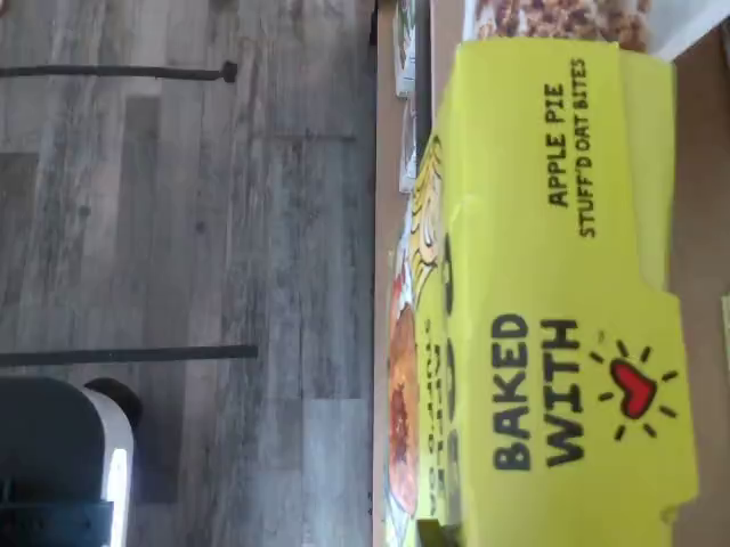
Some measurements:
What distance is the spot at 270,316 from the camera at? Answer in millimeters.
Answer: 1041 mm.
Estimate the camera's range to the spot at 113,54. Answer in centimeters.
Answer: 115 cm.
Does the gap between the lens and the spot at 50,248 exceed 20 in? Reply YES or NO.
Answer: YES.
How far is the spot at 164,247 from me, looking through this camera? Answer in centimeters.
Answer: 106 cm.
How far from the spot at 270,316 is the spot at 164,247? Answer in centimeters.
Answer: 20 cm.
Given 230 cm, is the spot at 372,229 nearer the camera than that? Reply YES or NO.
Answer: YES.
